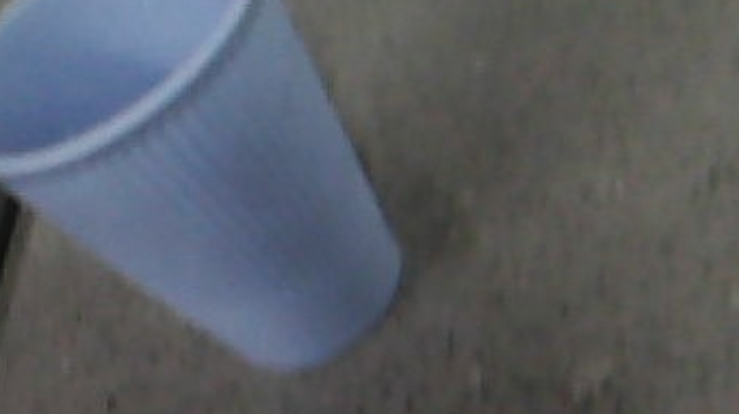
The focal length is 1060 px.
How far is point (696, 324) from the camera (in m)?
0.246
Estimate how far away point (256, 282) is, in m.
0.247
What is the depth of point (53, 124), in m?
0.258
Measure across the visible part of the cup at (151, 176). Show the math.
Real size ≈ 6.5 cm
Opposite edges: (52, 222), (325, 96)
Apparent size = sqrt((325 - 52)^2 + (222 - 96)^2) = 301 px
